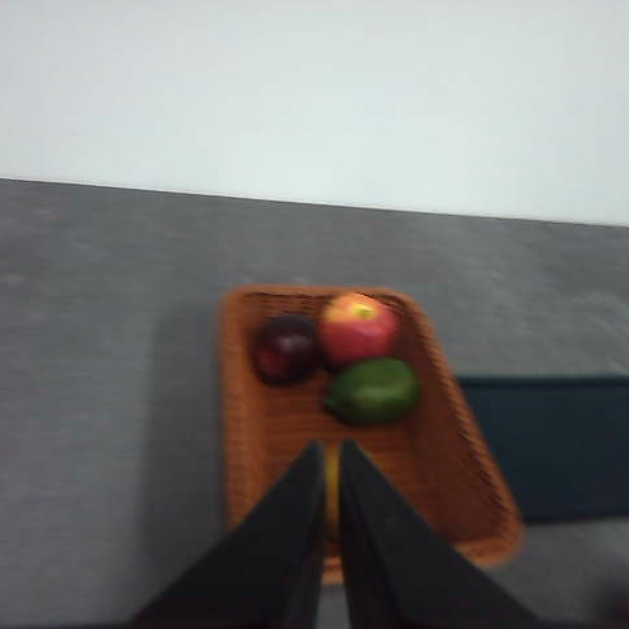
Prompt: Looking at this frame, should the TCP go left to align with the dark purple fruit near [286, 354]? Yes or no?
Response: Yes.

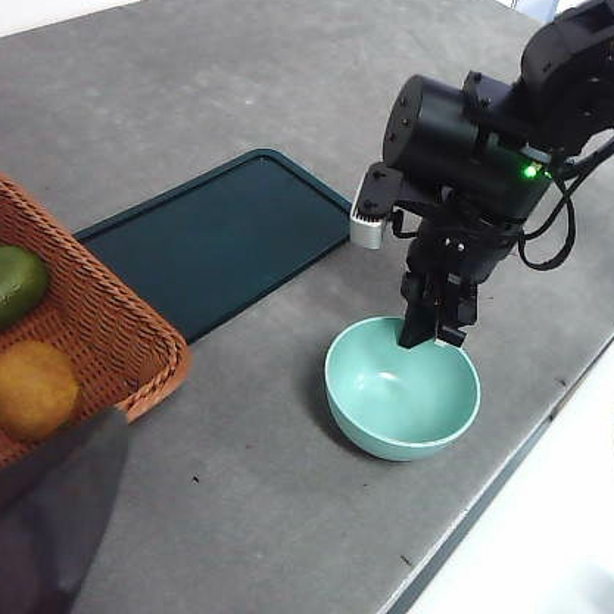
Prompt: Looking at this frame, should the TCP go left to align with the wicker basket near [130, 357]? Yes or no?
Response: Yes.

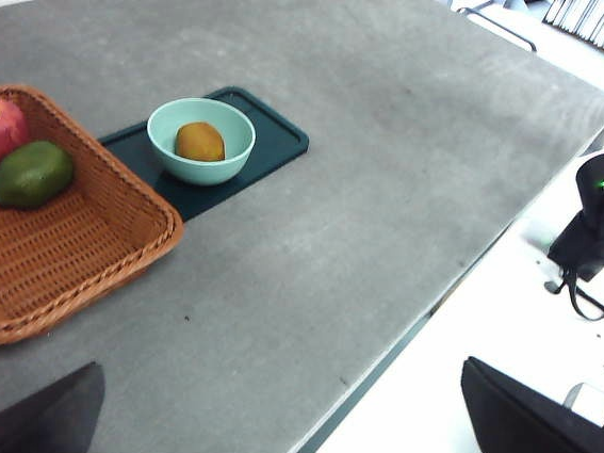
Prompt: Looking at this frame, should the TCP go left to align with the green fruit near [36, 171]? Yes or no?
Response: Yes.

